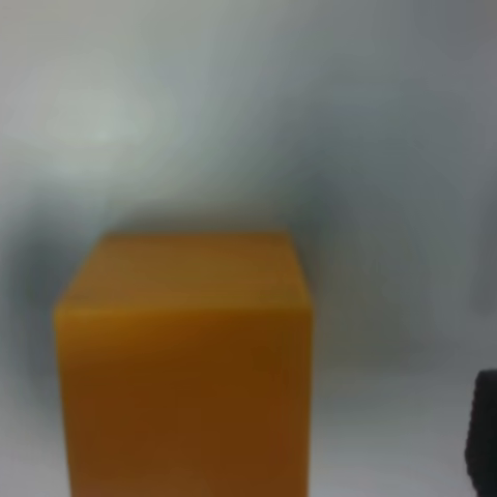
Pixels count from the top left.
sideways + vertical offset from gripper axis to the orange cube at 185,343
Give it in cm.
0.6 centimeters to the left / 1.6 centimeters up
